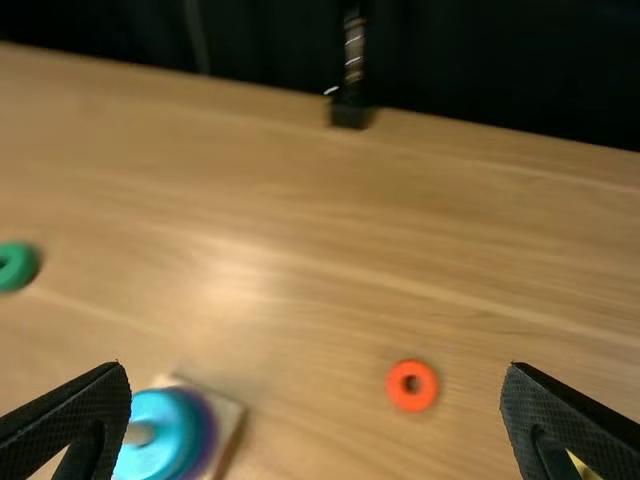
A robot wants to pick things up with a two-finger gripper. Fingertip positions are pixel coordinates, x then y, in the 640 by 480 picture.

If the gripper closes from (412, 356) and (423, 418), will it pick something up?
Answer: Yes

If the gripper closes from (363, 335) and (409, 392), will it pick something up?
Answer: No

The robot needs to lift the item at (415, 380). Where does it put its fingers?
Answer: [[385, 357], [434, 417]]

